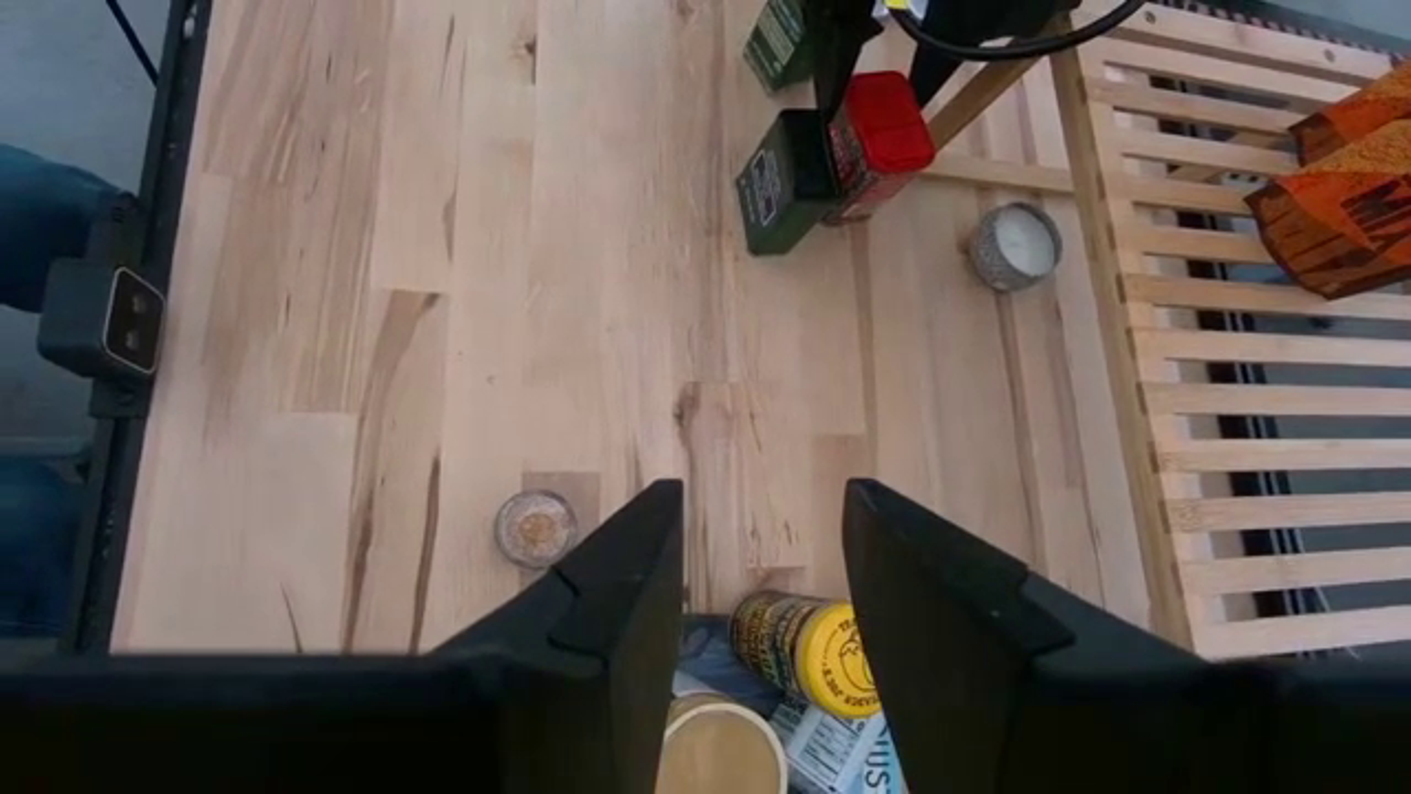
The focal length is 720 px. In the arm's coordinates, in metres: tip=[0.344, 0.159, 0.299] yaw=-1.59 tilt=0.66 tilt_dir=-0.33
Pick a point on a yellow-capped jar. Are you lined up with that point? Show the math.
Yellow-capped jar: pixel (796, 640)
Where the gripper would land, going straight down: (590, 570)
Offset right in the image ≈ 0.085 m
Offset up in the image ≈ -0.032 m
Image right, in the arm's axes = (cos(yaw), sin(yaw)) = (cos(-1.59), sin(-1.59)) = (-0.019, -1.000)
Image up, in the arm's axes = (-sin(yaw), cos(yaw)) = (1.000, -0.019)
Move = offset right · image right + offset up · image up = 0.085 · (-0.019, -1.000) + (-0.032) · (1.000, -0.019) = (-0.034, -0.084) m
Target = tip + move = (0.344, 0.159) + (-0.034, -0.084) = (0.310, 0.075) m
Distance to move = √((-0.034)² + (-0.084)²) = 0.091 m
Lined up (within 0.02 m)? 0.091 ≥ 0.02, so no
